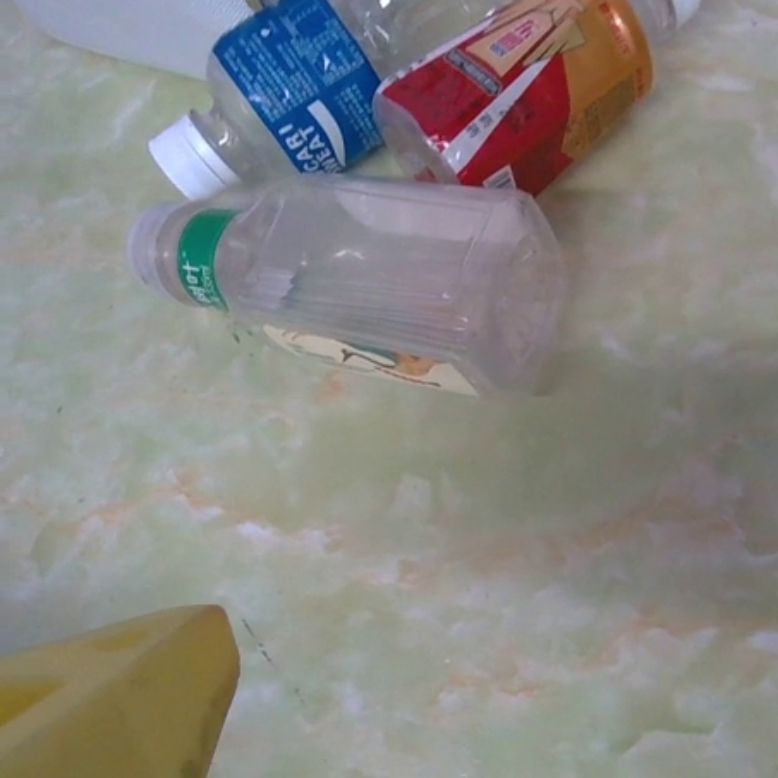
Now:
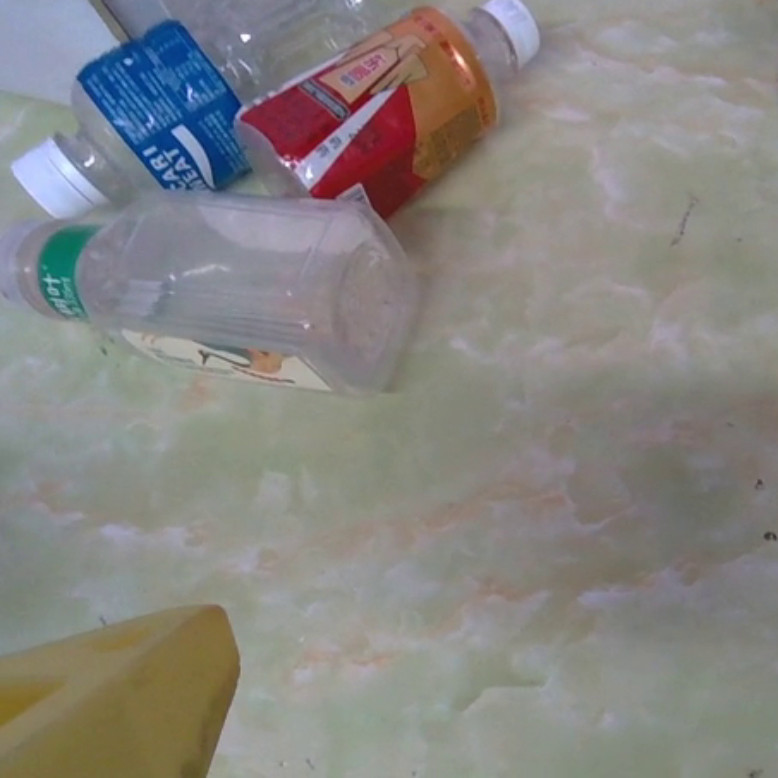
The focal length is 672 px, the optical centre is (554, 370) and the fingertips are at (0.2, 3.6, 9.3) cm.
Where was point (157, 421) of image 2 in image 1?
[292, 415]
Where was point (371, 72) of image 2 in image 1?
[524, 41]
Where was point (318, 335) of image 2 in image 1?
[475, 342]
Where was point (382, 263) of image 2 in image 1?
[535, 258]
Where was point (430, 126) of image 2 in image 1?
[584, 100]
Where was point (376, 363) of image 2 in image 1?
[525, 365]
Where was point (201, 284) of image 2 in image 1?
[348, 279]
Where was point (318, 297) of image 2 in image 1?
[475, 300]
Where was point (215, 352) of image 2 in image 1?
[359, 352]
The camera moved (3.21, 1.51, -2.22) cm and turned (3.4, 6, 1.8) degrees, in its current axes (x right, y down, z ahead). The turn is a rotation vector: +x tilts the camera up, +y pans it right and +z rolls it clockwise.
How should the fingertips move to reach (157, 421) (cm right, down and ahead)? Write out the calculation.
In image 1: (292, 415)
Lens distortion: too large to triangulate
Depth by eye ≈ 26.1 cm
Right of the camera ≈ -15.6 cm
Down from the camera ≈ 2.0 cm
Offset = (right, down, depth) - fingertips = (-15.6, 2.0, 26.1) - (0.2, 3.6, 9.3) = (-15.8, -1.6, 16.8) cm
Between the fingers? no
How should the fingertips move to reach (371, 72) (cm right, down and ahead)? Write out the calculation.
In image 1: (524, 41)
Lens distortion: small
Corrected for the turn = (524, 41) rotated by (-3.4, -6, -1.8) degrees = (445, 88)
Disparity in x = 445 - 371 = 74 px
Pixels from centre = 445 - 554 = -109 px
Depth = (focal length × move right - pixels from centre × move ahead) / disparity = (672 × 3.21 - (-109) × (-2.22)) / 74 = (2157.12 - 241.98) / 74 = 1915.14 / 74 = 25.9 cm
Right of the camera = (x - centre x) × depth / focal length = (371 - 554) × 25.9 / 672 = -7.1 cm
Down from the camera = (y - centre y) × depth / focal length = (72 - 370) × 25.9 / 672 = -11.5 cm
Offset = (right, down, depth) - fingertips = (-7.1, -11.5, 25.9) - (0.2, 3.6, 9.3) = (-7.3, -15.1, 16.6) cm
Between the fingers? no
